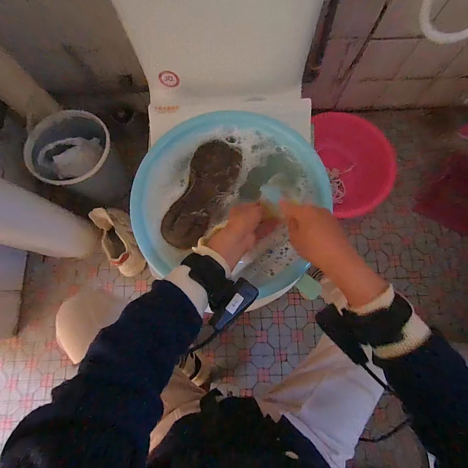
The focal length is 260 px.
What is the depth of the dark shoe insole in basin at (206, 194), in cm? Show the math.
Opposite edges: (227, 143), (175, 247)
True span ≈ 21.2 cm
Span in pixels = √((227 − 175)² + (247 − 143)²) = 116 px
Depth = focal length × true span ÷ span in pixels = 260 × 21.2 ÷ 116 = 47.5 cm
